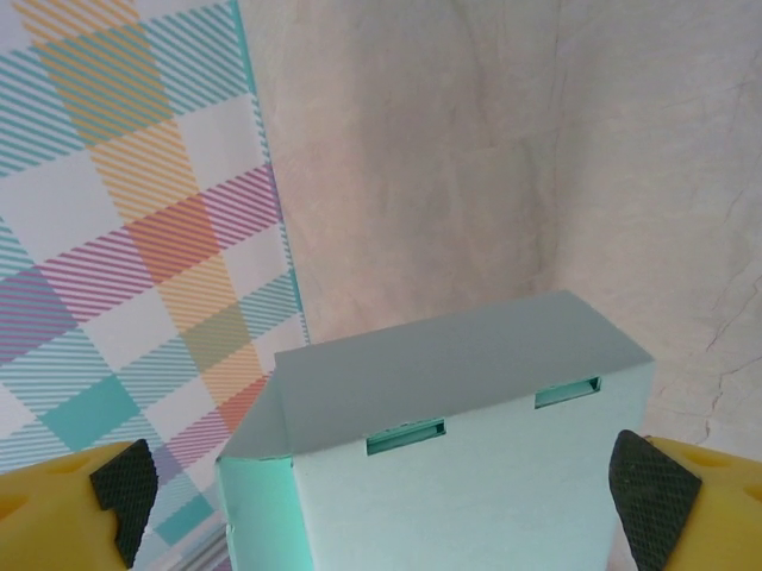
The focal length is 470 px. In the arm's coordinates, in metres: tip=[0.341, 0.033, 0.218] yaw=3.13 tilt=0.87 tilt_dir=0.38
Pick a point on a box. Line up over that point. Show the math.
Box: at (476, 475)
Going straight down, the gripper lands at: (750, 136)
Offset right in the picture ~ 0.007 m (as if seen from straight overhead; perspective puts the point's pixel left of the landing spot)
Offset up in the picture ~ -0.035 m
Picture right, in the arm's axes = (cos(yaw), sin(yaw)) = (cos(3.13), sin(3.13)) = (-1.000, 0.012)
Picture up, in the arm's axes = (-sin(yaw), cos(yaw)) = (-0.012, -1.000)
Move = offset right * picture right + offset up * picture up = 0.007 * (-1.000, 0.012) + (-0.035) * (-0.012, -1.000) = (-0.007, 0.035) m
New position = tip + move = (0.341, 0.033) + (-0.007, 0.035) = (0.334, 0.068) m
Length of the move = sqrt((-0.007)**2 + 0.035**2) = 0.036 m
Already lined up (within 0.02 m)? 0.036 >= 0.02, so no
